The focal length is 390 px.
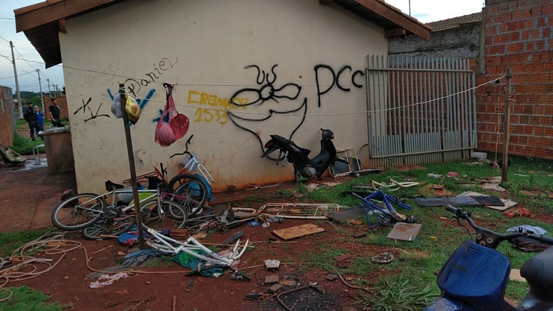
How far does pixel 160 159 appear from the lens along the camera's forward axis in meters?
7.20

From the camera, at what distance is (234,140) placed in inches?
306

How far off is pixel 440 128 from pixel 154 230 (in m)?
7.32

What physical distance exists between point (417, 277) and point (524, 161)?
6.37 m

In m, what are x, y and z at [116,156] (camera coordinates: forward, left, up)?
(6.86, 2.81, -0.02)

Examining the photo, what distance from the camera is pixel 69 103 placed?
254 inches

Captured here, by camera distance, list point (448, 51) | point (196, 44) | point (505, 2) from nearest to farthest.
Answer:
1. point (196, 44)
2. point (505, 2)
3. point (448, 51)

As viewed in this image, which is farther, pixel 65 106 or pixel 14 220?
pixel 65 106

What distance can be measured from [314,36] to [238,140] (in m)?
2.78

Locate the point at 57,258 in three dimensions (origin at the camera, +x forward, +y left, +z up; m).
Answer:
(4.79, 2.69, -1.27)

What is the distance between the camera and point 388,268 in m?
4.13

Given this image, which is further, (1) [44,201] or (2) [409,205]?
(1) [44,201]

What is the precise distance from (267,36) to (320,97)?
1.75 meters

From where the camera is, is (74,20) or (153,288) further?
(74,20)

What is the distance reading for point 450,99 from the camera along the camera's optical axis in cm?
920

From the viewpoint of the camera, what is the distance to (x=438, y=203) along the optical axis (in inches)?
246

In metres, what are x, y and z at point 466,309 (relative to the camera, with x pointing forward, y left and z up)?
(2.21, -1.08, -0.87)

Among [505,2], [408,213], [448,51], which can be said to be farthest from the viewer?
[448,51]

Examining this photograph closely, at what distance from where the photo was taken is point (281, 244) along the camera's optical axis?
4992mm

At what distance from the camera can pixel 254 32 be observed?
775 cm

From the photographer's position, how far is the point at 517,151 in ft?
29.0

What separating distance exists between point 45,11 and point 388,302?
20.1 feet

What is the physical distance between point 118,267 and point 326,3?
21.6 feet
